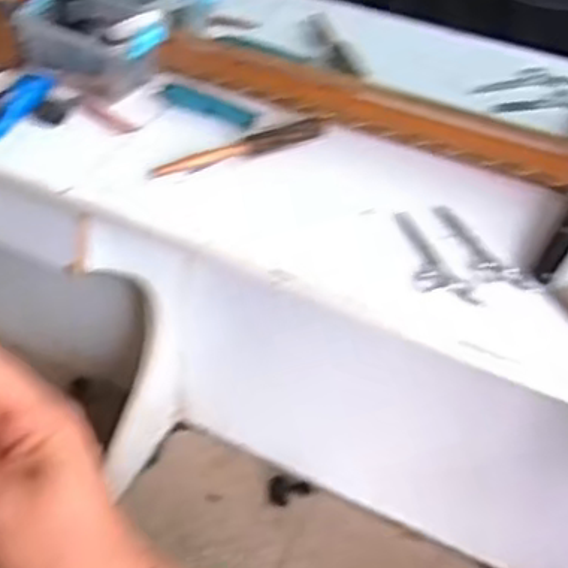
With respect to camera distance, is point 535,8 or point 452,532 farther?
point 535,8

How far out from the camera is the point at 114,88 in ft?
4.125

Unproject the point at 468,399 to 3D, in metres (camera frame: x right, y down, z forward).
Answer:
(0.298, 0.184, 1.572)

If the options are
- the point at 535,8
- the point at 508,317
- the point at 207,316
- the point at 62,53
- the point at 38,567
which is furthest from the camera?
the point at 535,8

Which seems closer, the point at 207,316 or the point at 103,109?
the point at 103,109

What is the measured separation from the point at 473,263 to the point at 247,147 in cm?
32.6

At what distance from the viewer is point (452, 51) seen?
1.479 metres

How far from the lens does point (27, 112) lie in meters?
1.219

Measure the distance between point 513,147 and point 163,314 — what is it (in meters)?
0.737

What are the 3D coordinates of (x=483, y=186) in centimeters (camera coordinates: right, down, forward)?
(24.7, -12.4, 116.5)

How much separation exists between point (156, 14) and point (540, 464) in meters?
0.931

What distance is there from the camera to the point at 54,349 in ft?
5.776

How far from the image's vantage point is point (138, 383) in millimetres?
1702

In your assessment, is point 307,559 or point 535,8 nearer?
point 307,559

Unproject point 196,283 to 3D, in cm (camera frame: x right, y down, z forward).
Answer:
(-15.7, -0.2, 164.5)

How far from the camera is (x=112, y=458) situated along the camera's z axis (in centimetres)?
168.0

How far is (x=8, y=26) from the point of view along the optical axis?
128.0 cm

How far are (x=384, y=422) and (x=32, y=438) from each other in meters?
1.316

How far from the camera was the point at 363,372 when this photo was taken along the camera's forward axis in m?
1.626

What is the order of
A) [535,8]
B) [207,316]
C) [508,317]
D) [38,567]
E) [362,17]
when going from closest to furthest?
[38,567]
[508,317]
[362,17]
[207,316]
[535,8]

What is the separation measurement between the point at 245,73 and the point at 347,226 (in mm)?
335

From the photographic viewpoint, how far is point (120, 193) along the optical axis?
1.118 metres

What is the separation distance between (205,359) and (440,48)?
0.698 m
